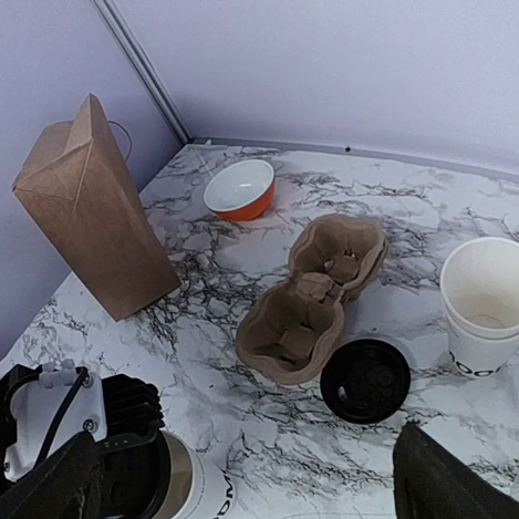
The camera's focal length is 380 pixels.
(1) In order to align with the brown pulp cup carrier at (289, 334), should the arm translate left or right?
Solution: Right
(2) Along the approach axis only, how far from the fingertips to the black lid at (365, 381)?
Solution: 21.1 centimetres
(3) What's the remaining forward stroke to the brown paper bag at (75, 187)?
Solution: 35.9 centimetres
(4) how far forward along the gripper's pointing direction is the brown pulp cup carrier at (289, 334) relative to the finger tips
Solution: 28.3 centimetres
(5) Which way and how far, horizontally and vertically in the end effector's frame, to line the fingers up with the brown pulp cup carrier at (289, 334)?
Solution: 5.4 centimetres to the right, 17.1 centimetres down
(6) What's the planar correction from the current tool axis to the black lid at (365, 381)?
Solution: 12.5 centimetres to the right, 17.9 centimetres down
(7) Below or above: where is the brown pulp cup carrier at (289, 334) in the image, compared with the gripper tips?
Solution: Above
